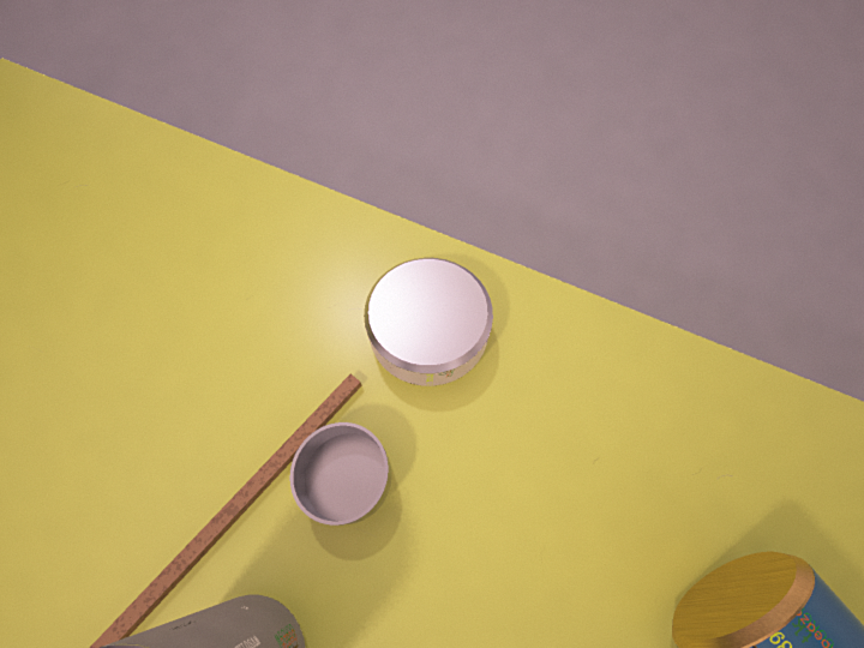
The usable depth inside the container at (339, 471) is 2.4 cm.
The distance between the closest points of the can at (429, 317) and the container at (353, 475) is 4.2 cm.
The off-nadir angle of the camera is 25 deg.
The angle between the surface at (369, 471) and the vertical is 90 deg.
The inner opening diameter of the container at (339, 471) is 5.1 cm.
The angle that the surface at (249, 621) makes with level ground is 90 deg.
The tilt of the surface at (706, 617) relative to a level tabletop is 90 deg.
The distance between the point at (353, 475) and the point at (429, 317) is 10.8 cm.
